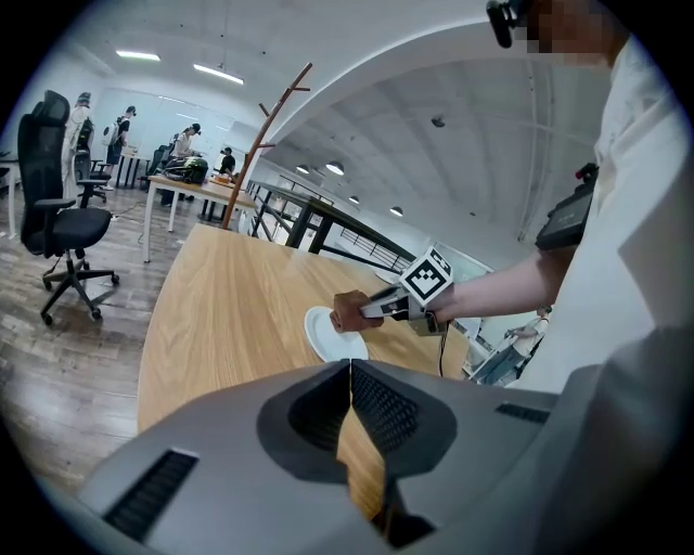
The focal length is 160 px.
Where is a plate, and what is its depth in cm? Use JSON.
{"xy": [331, 346], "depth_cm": 28.7}
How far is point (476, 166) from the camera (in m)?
2.50
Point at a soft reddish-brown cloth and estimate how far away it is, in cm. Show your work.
Position in the image: (345, 317)
Edge pixels: (351, 292), (359, 330)
Apparent size = sqrt((359 - 351)^2 + (330 - 292)^2) = 39 px
Actual size: about 8.6 cm
Depth = focal length * actual size / apparent size = 160 * 8.6 / 39 = 35.3 cm
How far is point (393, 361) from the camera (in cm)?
33.5
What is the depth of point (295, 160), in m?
5.20
